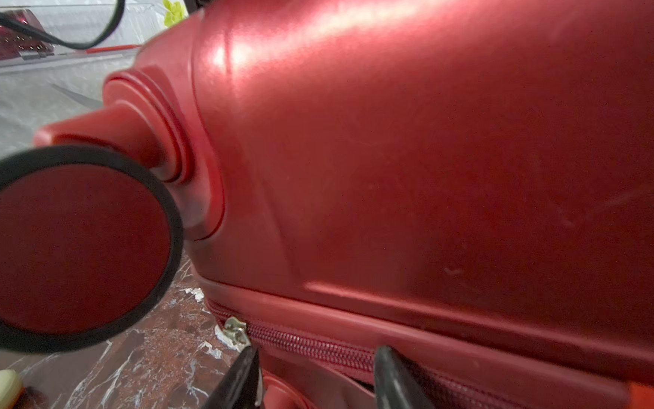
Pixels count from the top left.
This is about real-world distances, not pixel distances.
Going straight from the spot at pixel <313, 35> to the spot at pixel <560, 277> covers 8 cm.
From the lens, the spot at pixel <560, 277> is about 6 cm away.
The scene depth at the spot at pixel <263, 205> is 9 cm.
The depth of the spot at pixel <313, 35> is 7 cm.
